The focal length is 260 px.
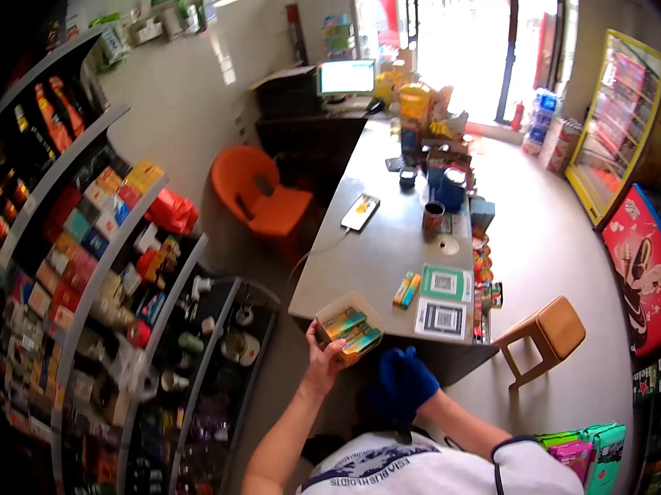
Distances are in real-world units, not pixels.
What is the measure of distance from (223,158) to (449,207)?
108.1 centimetres

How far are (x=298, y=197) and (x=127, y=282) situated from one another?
1.00 m

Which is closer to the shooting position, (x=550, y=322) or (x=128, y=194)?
(x=128, y=194)

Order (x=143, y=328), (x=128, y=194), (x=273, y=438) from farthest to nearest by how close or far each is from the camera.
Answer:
(x=143, y=328), (x=128, y=194), (x=273, y=438)

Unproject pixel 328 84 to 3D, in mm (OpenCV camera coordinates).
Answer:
(-33, -968, 1282)

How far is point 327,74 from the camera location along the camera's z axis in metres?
1.26

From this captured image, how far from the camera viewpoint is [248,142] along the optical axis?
1.50 metres

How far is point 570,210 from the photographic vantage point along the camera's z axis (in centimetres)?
148.7

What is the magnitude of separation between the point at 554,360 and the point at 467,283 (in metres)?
0.72

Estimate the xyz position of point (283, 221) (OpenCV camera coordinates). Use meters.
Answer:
(-0.247, -0.136, 1.317)

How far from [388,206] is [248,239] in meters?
1.00

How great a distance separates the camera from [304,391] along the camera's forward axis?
380mm

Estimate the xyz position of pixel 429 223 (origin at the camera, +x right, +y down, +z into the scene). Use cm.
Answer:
(29.6, -7.4, 72.5)

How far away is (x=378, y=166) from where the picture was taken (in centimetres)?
96.4

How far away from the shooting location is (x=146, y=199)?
55.7cm

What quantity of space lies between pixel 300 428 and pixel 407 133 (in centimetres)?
104.6

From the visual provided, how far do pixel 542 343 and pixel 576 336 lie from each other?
0.635ft

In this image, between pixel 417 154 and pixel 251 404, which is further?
pixel 251 404

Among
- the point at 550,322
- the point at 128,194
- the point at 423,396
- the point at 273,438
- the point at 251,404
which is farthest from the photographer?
the point at 251,404

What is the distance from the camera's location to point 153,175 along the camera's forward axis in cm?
58.3

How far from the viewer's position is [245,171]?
4.408 feet

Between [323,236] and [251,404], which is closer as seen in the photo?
[323,236]

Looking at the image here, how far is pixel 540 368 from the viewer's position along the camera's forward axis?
2.547 feet
